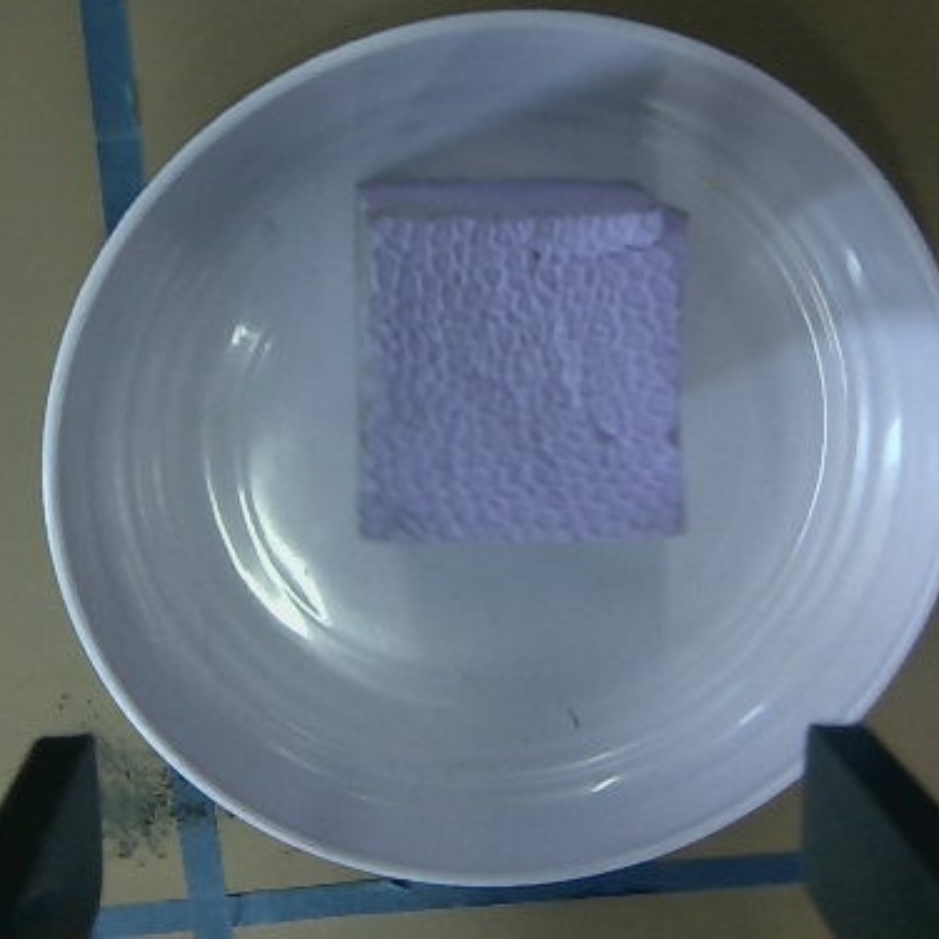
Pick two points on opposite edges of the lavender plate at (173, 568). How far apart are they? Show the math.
Real span ≈ 19.8 cm
Opposite edges: (506, 13), (506, 885)
Apparent span = 885 - 13 = 872 px
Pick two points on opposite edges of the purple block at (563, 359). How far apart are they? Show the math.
Real span ≈ 5.7 cm
Opposite edges: (355, 359), (683, 359)
Apparent span = 683 - 355 = 328 px
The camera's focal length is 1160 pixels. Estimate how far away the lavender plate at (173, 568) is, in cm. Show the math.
Distance from the camera = focal length * real span / apparent span = 1160 * 19.8 / 872 = 26.3 cm
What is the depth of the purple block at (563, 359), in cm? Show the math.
Distance from the camera = focal length * real span / apparent span = 1160 * 5.7 / 328 = 20.2 cm
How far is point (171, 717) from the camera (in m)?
0.264
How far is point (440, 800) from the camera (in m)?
0.281
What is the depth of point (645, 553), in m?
0.278
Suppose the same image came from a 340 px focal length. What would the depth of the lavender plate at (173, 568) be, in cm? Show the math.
Distance from the camera = focal length * real span / apparent span = 340 * 19.8 / 872 = 7.7 cm
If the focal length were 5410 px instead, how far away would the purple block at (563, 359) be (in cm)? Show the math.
Distance from the camera = focal length * real span / apparent span = 5410 * 5.7 / 328 = 94.0 cm
